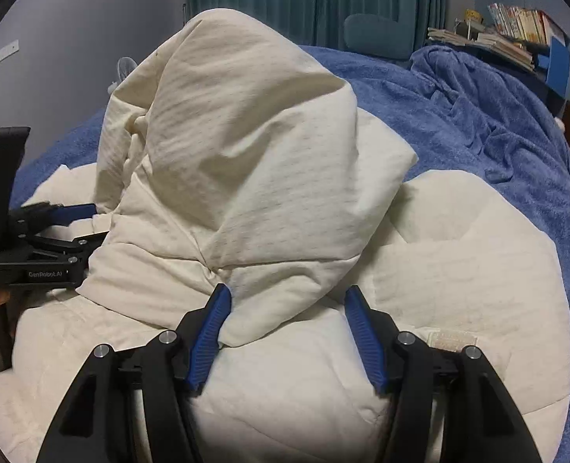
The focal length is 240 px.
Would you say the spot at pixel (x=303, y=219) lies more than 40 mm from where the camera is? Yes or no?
yes
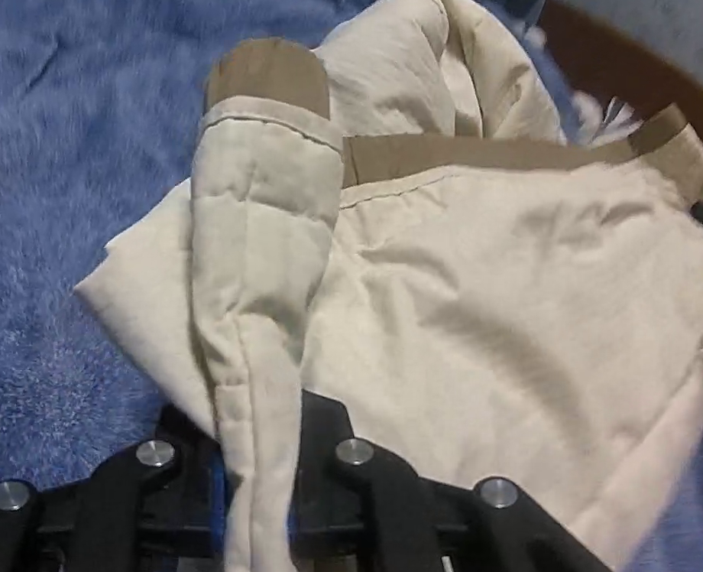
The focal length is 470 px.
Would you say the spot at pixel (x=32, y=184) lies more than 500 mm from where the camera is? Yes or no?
no
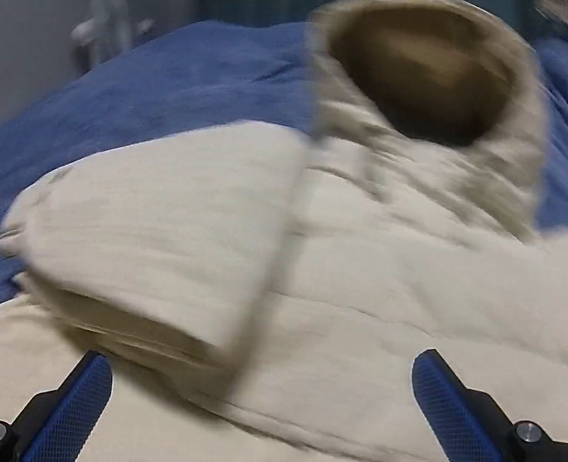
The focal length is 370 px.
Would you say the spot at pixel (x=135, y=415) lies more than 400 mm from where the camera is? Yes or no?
no
